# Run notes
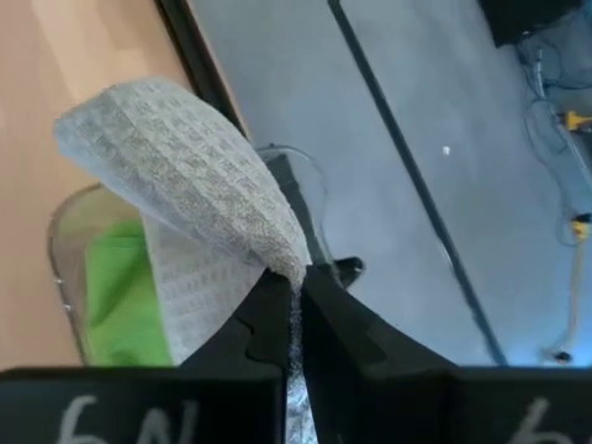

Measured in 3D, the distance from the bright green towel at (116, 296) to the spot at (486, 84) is 2.3 m.
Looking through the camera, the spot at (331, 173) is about 1.5 m away.
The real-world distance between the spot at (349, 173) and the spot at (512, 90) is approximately 1.3 m.
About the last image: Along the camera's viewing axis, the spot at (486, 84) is 2.1 m out.
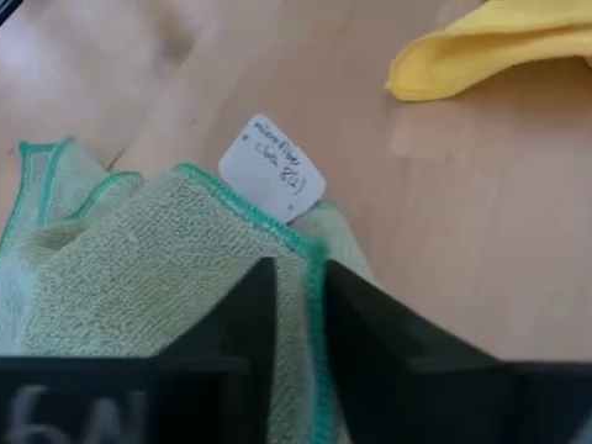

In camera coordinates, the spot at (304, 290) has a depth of 0.1 m.
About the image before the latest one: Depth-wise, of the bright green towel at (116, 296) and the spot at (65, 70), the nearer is the bright green towel at (116, 296).
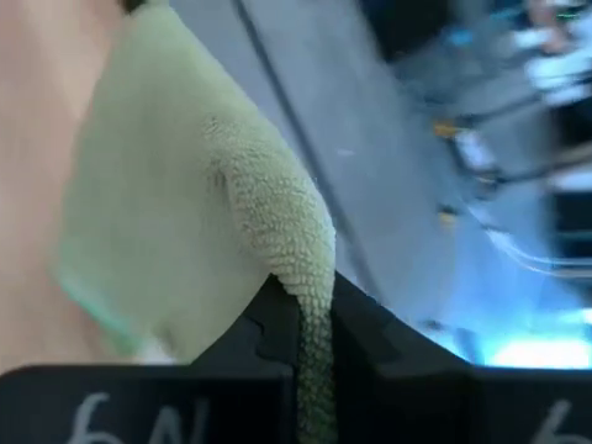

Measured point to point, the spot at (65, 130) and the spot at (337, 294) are 0.3 m apart.
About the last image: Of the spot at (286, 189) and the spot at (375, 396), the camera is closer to the spot at (375, 396).
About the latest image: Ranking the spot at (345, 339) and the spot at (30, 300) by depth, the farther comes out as the spot at (30, 300).
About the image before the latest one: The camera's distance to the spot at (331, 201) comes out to 0.2 m.
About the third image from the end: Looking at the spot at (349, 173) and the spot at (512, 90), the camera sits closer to the spot at (349, 173).
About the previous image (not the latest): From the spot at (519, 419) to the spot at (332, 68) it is 0.2 m.
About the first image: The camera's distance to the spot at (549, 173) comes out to 2.2 m.
